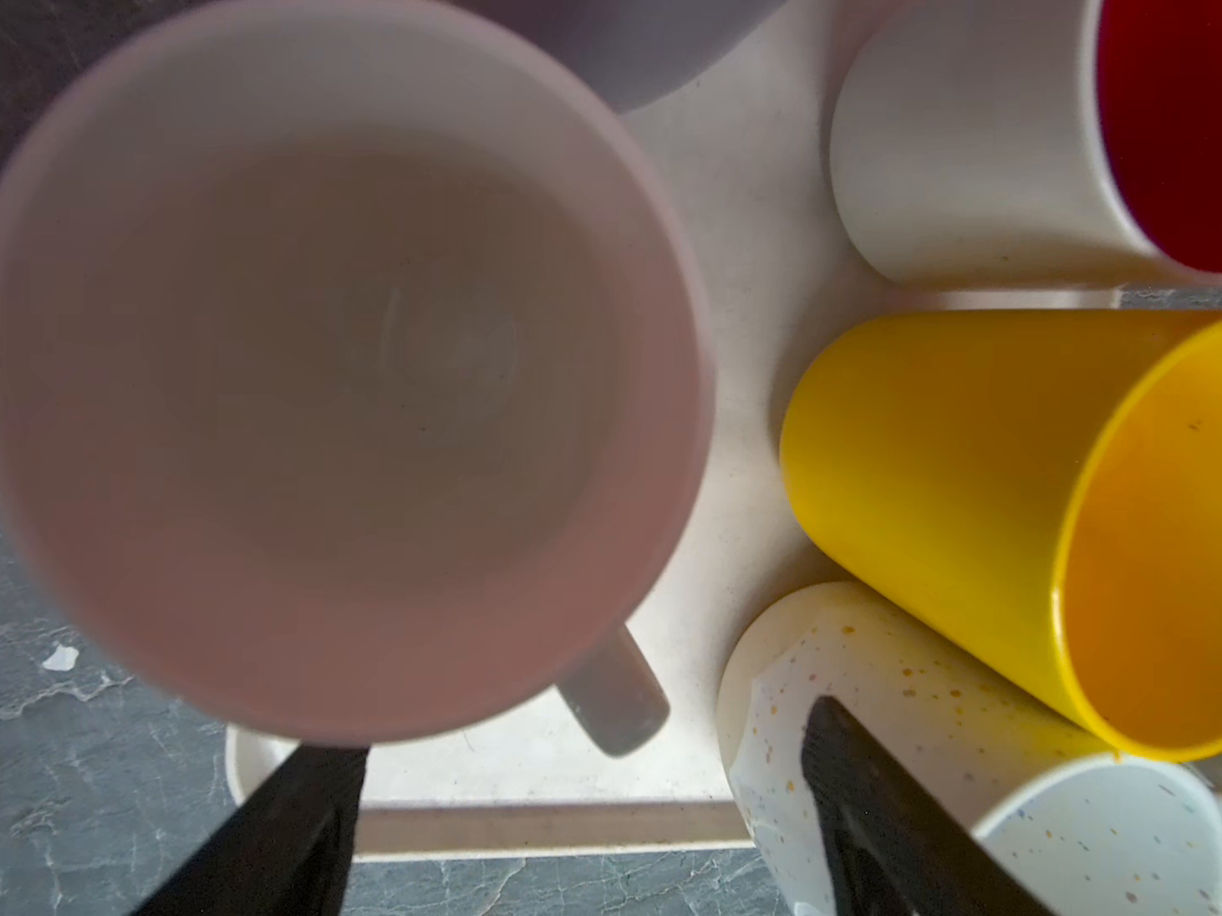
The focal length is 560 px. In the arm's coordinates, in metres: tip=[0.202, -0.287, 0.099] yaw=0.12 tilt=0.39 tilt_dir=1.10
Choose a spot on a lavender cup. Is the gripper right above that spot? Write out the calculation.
Lavender cup: pixel (615, 7)
Going straight down, the gripper lands at: (525, 540)
Offset right in the picture ≈ 0.007 m
Offset up in the picture ≈ 0.111 m
Picture right, in the arm's axes = (cos(yaw), sin(yaw)) = (cos(0.12), sin(0.12)) = (0.993, 0.120)
Picture up, in the arm's axes = (-sin(yaw), cos(yaw)) = (-0.120, 0.993)
Move = offset right * picture right + offset up * picture up = 0.007 * (0.993, 0.120) + 0.111 * (-0.120, 0.993) = (-0.006, 0.111) m
New position = tip + move = (0.202, -0.287) + (-0.006, 0.111) = (0.196, -0.176) m
Length of the move = sqrt((-0.006)^2 + 0.111^2) = 0.111 m
Lined up (within 0.02 m)? 0.111 >= 0.02, so no
